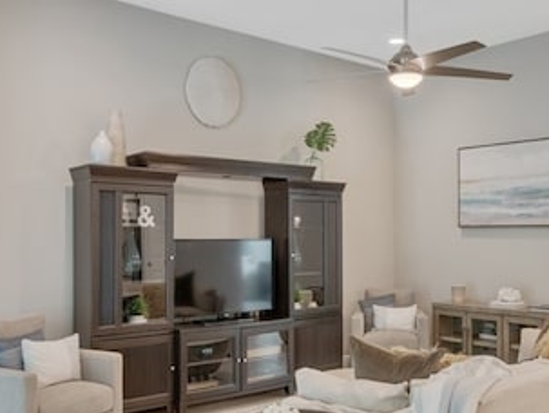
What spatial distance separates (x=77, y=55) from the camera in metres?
5.29

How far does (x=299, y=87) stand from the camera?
6604 mm

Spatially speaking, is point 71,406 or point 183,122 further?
point 183,122

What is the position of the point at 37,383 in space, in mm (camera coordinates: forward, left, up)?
(3898, 1320, -1005)

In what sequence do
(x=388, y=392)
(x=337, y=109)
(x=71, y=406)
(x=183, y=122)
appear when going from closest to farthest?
(x=388, y=392) < (x=71, y=406) < (x=183, y=122) < (x=337, y=109)

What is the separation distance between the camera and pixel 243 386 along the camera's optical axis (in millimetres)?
5457

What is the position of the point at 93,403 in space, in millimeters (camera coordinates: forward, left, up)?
(4214, 1101, -1222)

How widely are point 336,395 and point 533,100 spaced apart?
13.6 feet

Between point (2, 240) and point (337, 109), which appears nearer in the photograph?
point (2, 240)

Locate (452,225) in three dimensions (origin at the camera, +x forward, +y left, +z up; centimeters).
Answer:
(666, -186, -20)

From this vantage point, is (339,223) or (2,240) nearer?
(2,240)

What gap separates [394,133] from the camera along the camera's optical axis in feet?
24.1

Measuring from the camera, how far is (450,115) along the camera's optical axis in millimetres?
6719

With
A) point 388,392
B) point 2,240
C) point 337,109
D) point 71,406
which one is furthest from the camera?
point 337,109

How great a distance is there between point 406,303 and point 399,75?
326cm

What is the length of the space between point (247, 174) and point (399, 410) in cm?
334

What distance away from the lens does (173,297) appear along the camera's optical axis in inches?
206

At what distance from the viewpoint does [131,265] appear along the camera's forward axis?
5070mm

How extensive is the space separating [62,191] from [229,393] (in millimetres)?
2032

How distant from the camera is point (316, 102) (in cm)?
672

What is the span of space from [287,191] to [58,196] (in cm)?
188

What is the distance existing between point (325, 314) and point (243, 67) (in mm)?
2397

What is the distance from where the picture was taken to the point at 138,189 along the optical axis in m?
5.06
